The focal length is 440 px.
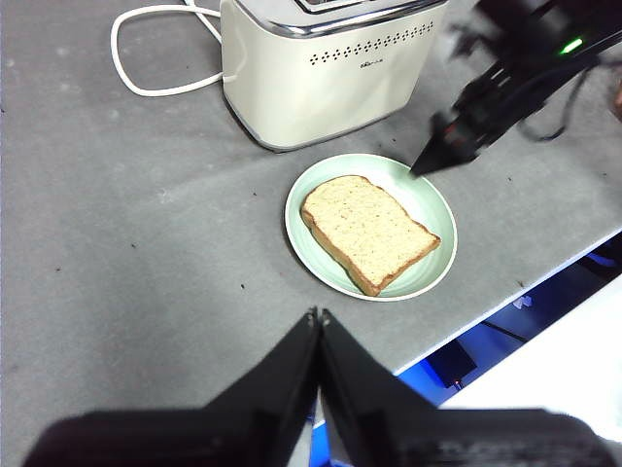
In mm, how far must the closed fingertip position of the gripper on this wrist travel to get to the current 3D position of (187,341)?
329

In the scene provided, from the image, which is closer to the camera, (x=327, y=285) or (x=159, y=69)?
(x=327, y=285)

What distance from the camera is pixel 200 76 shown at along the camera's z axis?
62.3cm

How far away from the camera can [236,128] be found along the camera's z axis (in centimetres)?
58.0

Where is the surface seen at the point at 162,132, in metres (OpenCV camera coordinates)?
(-0.196, -0.127, 0.558)

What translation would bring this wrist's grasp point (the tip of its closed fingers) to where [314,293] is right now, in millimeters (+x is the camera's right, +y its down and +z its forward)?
(-4, 37, 341)

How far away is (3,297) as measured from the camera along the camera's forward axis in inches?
16.62

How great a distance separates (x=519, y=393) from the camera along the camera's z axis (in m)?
0.451

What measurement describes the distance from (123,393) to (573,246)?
53.3 cm

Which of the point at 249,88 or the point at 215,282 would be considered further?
the point at 249,88

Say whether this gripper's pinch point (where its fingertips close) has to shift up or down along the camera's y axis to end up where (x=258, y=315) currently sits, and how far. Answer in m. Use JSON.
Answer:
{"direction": "down", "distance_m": 0.057}

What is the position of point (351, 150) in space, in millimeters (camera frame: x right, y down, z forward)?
(44, -111, 588)

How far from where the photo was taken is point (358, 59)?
47.2 cm

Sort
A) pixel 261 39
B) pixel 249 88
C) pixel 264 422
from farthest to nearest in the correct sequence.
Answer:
pixel 249 88
pixel 261 39
pixel 264 422

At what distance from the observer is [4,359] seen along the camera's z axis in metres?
0.394

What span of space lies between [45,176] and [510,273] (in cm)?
54.5

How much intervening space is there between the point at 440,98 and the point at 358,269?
0.346m

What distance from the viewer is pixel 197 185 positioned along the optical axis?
0.524 meters

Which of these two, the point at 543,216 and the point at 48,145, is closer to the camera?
the point at 48,145

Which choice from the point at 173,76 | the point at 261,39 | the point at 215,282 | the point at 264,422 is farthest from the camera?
the point at 173,76

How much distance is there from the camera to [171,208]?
0.502 m

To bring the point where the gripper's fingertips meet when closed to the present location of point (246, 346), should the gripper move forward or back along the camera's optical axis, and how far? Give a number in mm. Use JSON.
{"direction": "forward", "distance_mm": 300}

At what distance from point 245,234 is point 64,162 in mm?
227

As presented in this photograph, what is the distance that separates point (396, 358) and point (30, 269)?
1.235ft

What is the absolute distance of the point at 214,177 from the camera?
534mm

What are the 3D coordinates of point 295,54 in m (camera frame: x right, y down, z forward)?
(-0.022, -0.174, 0.430)

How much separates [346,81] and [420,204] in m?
0.171
